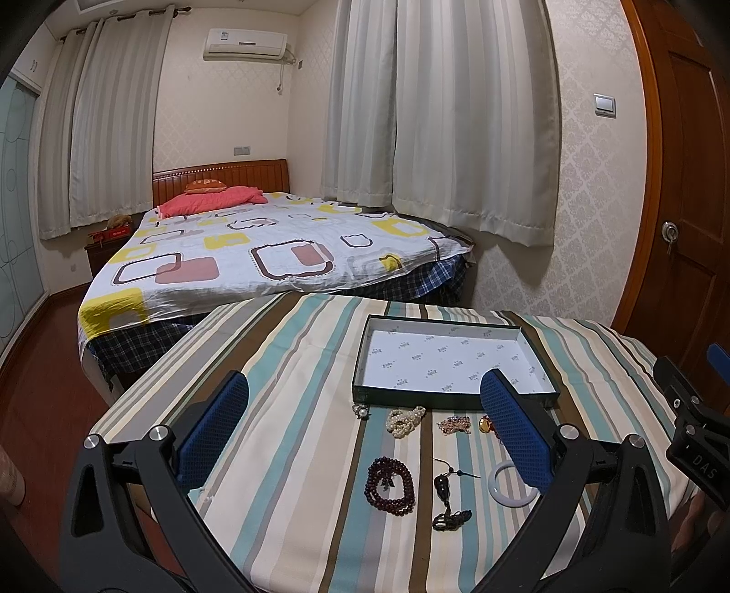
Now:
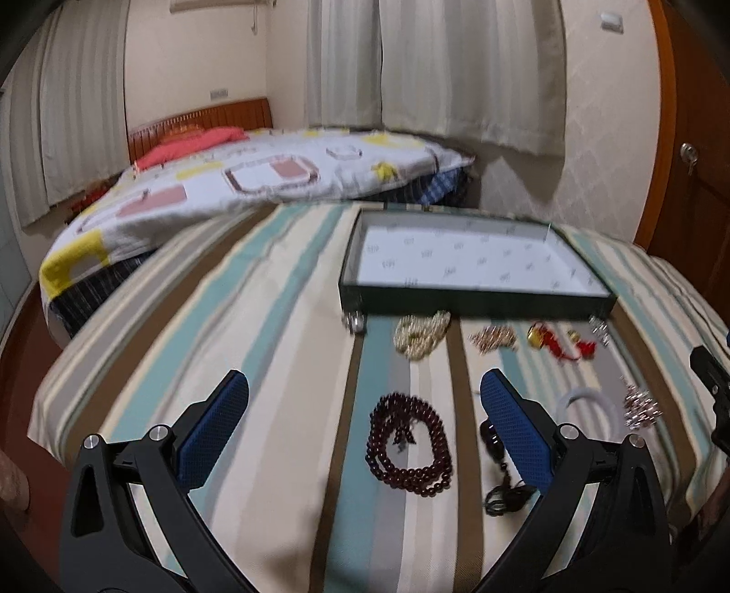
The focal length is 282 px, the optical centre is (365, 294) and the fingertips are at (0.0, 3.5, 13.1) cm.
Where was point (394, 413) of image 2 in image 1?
[382, 468]
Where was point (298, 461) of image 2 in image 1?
[323, 496]
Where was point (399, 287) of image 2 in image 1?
[393, 389]
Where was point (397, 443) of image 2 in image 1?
[383, 485]
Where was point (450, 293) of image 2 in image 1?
[428, 394]
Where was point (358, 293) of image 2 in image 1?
[364, 391]
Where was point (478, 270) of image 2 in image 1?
[454, 370]
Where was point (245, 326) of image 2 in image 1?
[283, 407]
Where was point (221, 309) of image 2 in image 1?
[264, 391]
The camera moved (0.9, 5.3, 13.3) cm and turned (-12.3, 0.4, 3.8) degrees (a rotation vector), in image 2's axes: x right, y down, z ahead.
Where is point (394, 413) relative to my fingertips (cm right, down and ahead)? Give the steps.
Match in image 1: (382, 468)
Lens distortion: too large to triangulate
Depth by eye ~ 18.5 cm
Right of the camera ~ 2.0 cm
Down from the camera ~ 8.3 cm
From the fingertips = (right, down, depth) - fingertips = (2.0, 8.3, 18.5) - (0.0, 3.5, 13.1) = (2.0, 4.8, 5.4) cm
Between the fingers? no
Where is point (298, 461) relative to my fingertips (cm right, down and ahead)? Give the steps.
Match in image 1: (323, 496)
Lens distortion: too large to triangulate
Depth by eye ~ 15.6 cm
Right of the camera ~ -4.3 cm
Down from the camera ~ 10.8 cm
From the fingertips = (right, down, depth) - fingertips = (-4.3, 10.8, 15.6) - (0.0, 3.5, 13.1) = (-4.3, 7.3, 2.5) cm
Between the fingers? no
